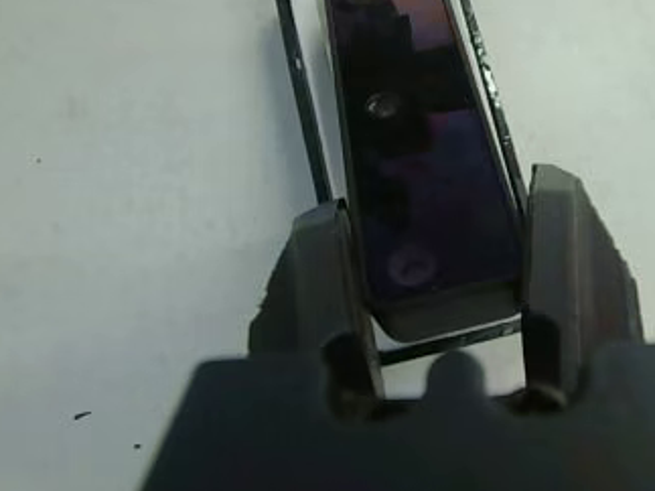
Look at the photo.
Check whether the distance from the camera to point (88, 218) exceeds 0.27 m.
no
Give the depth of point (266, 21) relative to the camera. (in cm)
17.8
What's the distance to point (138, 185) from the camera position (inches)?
6.6
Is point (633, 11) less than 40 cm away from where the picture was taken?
yes
